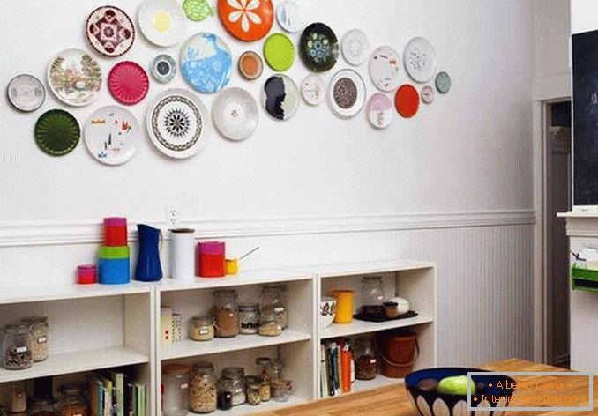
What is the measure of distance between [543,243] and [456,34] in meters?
1.61

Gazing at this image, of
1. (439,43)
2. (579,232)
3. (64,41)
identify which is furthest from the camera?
(439,43)

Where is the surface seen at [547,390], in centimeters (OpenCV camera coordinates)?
(70, 52, 191)

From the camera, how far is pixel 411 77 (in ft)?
13.1

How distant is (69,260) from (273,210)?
1.06 metres

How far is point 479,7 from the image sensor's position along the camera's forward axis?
4.41m

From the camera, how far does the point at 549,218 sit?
481cm

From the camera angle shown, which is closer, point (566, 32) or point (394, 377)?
point (394, 377)

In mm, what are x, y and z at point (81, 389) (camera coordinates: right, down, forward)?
(-889, 741, 2756)

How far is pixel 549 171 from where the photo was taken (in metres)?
4.77

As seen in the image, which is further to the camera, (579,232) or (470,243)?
(470,243)

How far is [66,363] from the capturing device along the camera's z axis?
2613 mm

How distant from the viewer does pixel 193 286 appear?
9.17 ft

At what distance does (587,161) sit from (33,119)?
103 inches

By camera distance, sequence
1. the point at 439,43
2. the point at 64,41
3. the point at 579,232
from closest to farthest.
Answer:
the point at 64,41
the point at 579,232
the point at 439,43

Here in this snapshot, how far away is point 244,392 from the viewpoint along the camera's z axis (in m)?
3.13

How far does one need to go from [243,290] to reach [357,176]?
952 millimetres

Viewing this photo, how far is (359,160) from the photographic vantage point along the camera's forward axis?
3779 mm

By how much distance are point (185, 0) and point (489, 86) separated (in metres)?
2.24

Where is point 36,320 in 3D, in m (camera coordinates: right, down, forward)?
(-1.04, 0.44, 2.66)

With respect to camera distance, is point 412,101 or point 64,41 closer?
point 64,41

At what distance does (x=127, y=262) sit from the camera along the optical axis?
2.81 metres

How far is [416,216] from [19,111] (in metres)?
2.29
